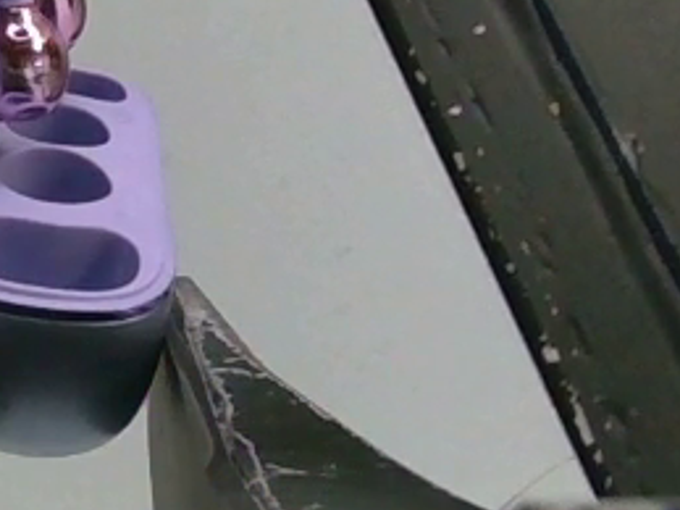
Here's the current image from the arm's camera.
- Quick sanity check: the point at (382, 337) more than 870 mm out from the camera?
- No
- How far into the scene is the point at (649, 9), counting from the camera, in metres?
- 0.484 m
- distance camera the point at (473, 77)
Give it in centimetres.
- 45.5 cm
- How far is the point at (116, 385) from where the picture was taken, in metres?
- 0.115 m
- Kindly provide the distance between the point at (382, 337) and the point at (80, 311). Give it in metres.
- 0.301 m
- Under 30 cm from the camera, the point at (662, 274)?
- No
